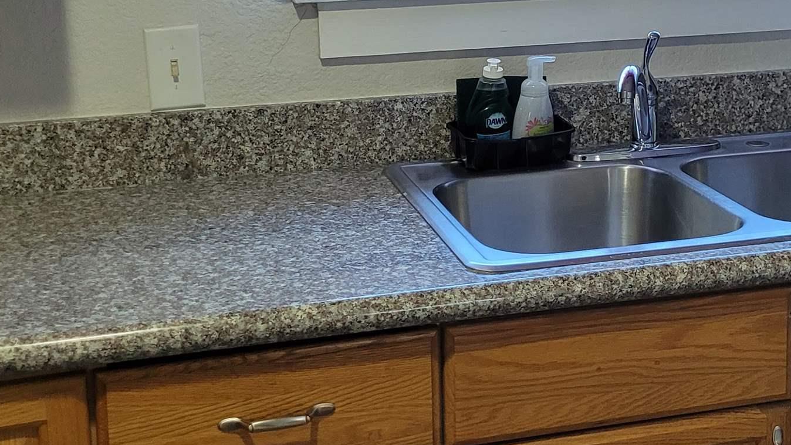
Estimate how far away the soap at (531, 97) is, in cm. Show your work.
Edges: (534, 55), (532, 136)
True span ≈ 12.9 cm
Apparent span = √((534 − 532)² + (136 − 55)²) = 81 px
Focal length ≈ 1350 px
Depth = focal length × true span ÷ apparent span = 1350 × 12.9 ÷ 81 = 215.0 cm
